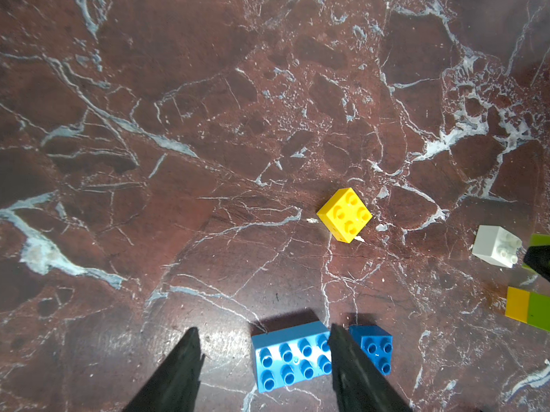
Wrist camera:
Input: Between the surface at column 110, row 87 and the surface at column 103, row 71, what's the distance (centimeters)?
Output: Somewhere around 1.2 centimeters.
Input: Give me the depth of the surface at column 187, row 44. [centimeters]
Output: Close to 17.9 centimeters.
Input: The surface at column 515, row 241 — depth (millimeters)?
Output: About 251 millimeters from the camera.
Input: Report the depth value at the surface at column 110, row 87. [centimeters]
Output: I'd estimate 16.3 centimeters.
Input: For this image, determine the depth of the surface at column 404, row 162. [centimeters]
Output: It's 23.8 centimeters away.
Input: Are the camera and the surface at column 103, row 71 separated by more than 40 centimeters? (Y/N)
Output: N.
